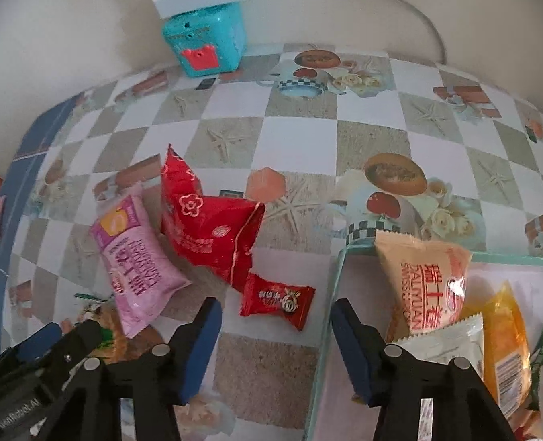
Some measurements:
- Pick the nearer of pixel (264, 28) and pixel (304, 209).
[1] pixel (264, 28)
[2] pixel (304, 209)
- [2]
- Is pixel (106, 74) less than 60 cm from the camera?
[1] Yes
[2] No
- [1]
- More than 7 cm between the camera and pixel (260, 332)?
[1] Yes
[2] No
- [1]
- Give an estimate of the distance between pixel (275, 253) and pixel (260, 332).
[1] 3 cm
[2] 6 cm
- [2]
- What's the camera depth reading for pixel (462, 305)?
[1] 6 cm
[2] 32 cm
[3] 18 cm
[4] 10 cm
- [4]
